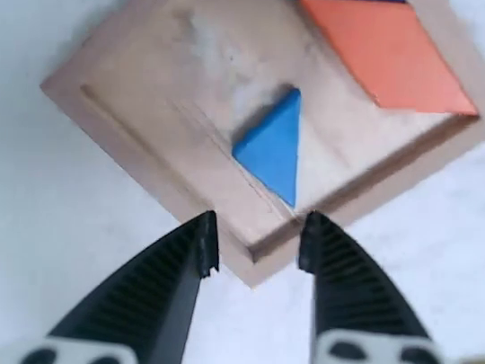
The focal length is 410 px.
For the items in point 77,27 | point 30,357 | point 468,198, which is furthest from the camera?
point 468,198

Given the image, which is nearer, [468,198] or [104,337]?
[104,337]

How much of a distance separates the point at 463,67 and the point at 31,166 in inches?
6.97

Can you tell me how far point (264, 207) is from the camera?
184 millimetres

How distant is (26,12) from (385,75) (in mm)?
136

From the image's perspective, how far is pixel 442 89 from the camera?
15.9 cm

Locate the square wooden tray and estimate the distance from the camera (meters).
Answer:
(147, 170), 0.173 meters

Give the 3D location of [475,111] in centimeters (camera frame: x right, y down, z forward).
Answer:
(9.1, -2.7, 16.3)

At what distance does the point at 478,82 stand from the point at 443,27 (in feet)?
0.09

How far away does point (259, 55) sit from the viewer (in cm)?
15.5

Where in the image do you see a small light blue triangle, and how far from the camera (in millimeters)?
(274,145), 164 millimeters

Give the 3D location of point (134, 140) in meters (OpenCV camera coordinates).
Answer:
(-0.045, -0.017, 0.166)

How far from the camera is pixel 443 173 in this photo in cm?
18.2

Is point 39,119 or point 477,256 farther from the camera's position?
point 477,256

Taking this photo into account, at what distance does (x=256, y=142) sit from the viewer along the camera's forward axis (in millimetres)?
163

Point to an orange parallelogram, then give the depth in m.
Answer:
(386, 44), 0.151 m

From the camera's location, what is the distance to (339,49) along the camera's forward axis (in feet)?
0.49

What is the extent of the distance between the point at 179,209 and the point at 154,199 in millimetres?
12

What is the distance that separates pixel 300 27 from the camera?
152 mm

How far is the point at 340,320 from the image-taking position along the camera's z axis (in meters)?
0.09
